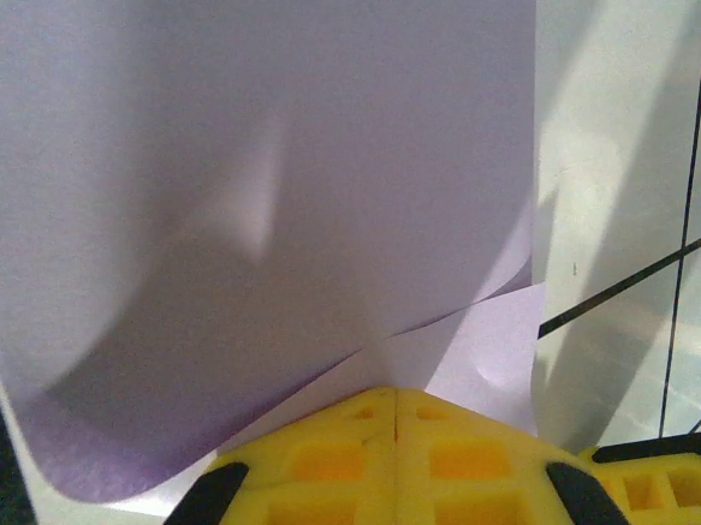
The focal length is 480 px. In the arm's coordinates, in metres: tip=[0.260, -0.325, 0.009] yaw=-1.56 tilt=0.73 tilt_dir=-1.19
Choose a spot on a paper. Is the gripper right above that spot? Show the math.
Paper: pixel (471, 357)
Going straight down, the gripper lands at: (384, 408)
Error right in the image ≈ 0.025 m
Error up in the image ≈ 0.004 m
Image right, in the arm's axes = (cos(yaw), sin(yaw)) = (cos(-1.56), sin(-1.56)) = (0.011, -1.000)
Image up, in the arm's axes = (-sin(yaw), cos(yaw)) = (1.000, 0.011)
Move = error right * image right + error up * image up = 0.025 * (0.011, -1.000) + 0.004 * (1.000, 0.011) = (0.004, -0.025) m
Goal = tip + move = (0.260, -0.325) + (0.004, -0.025) = (0.264, -0.350) m
Length of the move = sqrt(0.004^2 + (-0.025)^2) = 0.025 m
Lined up (within 0.02 m)? 0.025 >= 0.02, so no
